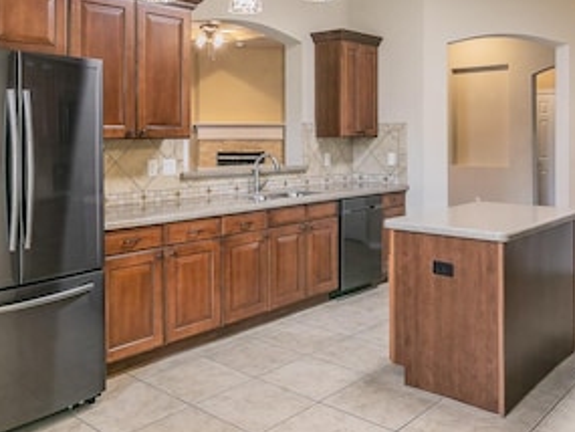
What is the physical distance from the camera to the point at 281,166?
209 inches

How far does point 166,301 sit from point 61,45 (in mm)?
1599

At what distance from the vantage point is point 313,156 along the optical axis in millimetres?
5606

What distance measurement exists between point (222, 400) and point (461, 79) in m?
6.13

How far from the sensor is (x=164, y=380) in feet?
11.5

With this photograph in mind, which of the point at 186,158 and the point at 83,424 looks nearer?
the point at 83,424

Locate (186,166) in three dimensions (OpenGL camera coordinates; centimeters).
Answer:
(-76, 39, -448)

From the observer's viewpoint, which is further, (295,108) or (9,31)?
(295,108)

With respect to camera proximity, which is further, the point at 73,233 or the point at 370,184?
the point at 370,184

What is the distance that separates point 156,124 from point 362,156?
2707 millimetres

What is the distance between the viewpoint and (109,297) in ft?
11.0

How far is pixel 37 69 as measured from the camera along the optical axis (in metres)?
2.67

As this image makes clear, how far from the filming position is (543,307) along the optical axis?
341 centimetres

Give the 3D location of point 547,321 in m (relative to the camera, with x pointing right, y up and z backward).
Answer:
(1.45, -0.57, -3.48)

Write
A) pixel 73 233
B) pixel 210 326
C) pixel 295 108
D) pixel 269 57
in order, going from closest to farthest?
pixel 73 233
pixel 210 326
pixel 295 108
pixel 269 57

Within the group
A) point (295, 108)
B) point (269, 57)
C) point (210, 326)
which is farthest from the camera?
point (269, 57)

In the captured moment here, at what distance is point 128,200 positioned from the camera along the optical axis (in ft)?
13.4

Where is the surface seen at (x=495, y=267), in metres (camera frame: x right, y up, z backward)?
(1.00, -0.23, -2.95)

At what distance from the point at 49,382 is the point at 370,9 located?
14.4ft

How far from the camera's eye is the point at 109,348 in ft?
11.1

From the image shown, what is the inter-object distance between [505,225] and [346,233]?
1965 millimetres

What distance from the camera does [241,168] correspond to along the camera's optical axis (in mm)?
4951

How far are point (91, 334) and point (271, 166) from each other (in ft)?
8.17
